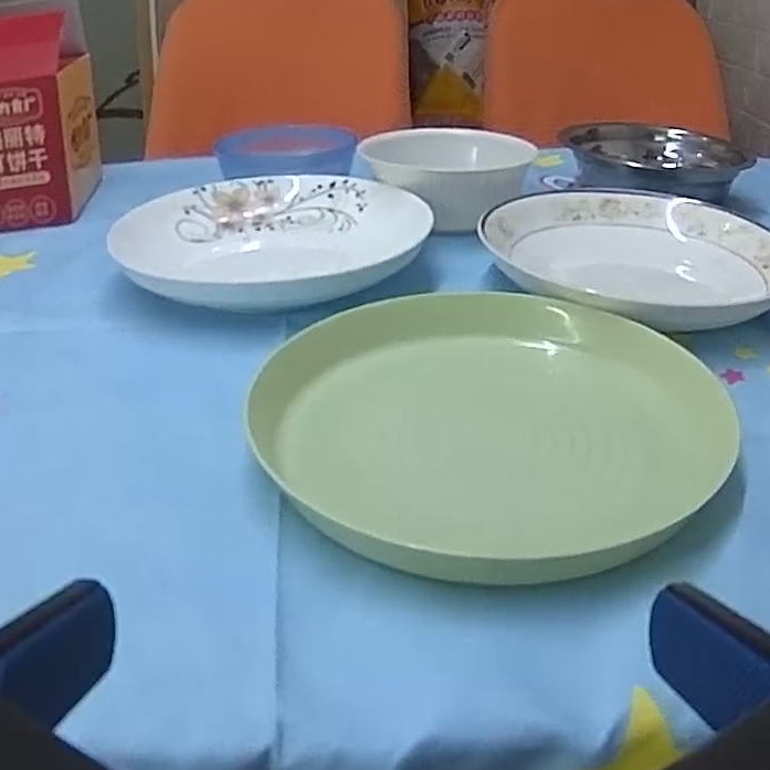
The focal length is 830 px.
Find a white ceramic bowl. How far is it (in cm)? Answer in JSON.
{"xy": [449, 175], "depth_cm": 46.2}
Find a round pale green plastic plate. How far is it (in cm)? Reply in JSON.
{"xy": [493, 434], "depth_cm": 30.4}
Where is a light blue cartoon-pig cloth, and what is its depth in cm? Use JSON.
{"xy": [167, 429], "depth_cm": 30.9}
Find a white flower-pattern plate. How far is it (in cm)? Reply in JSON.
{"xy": [272, 241], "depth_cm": 48.5}
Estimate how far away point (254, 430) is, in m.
0.281
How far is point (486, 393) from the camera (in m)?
0.328
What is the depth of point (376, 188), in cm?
49.1
